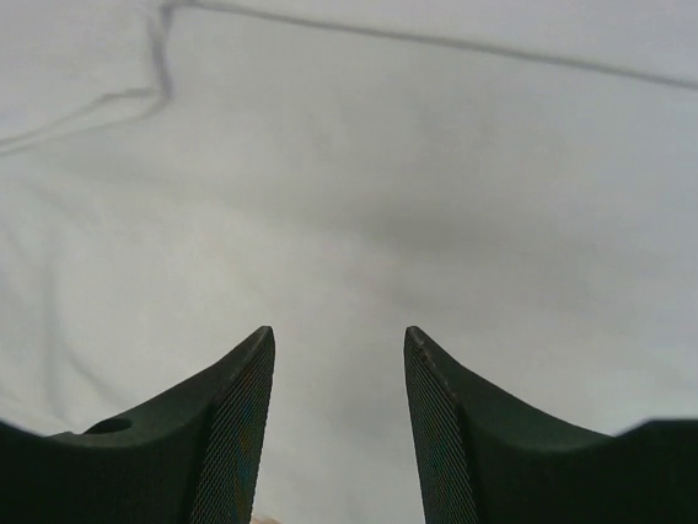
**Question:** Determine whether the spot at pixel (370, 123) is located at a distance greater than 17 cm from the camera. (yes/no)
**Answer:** yes

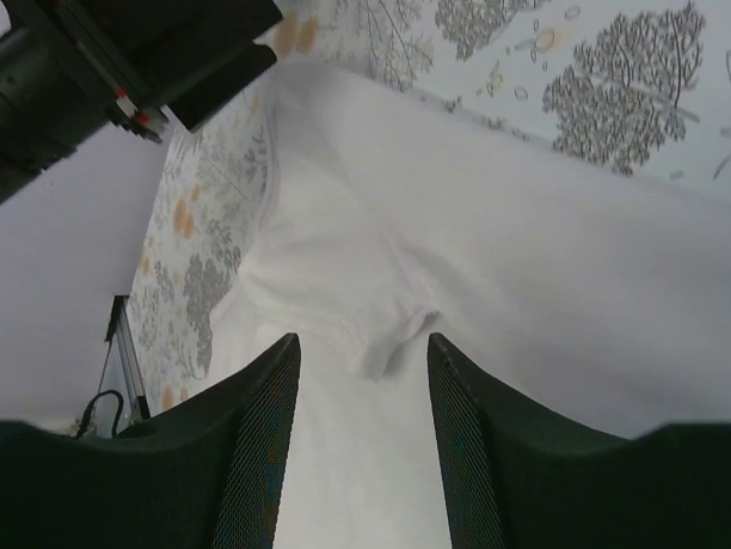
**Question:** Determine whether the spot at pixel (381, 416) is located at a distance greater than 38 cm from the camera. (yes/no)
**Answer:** no

